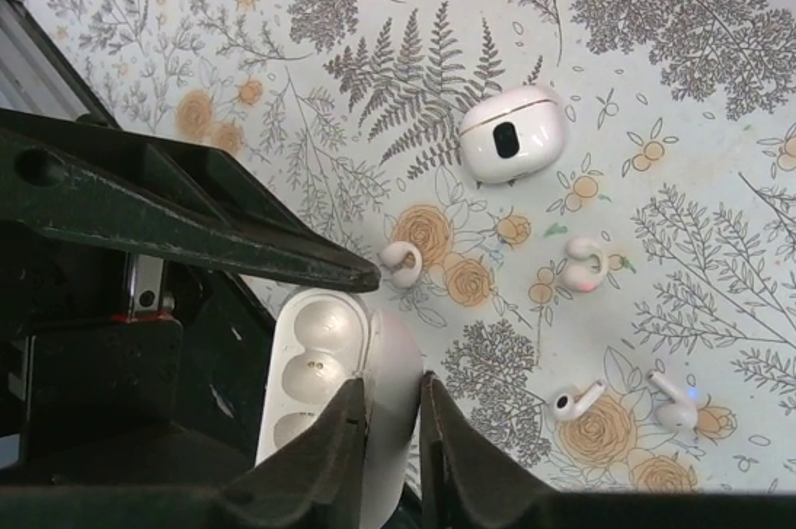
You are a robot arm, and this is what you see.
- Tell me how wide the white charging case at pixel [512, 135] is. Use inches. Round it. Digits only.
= 2
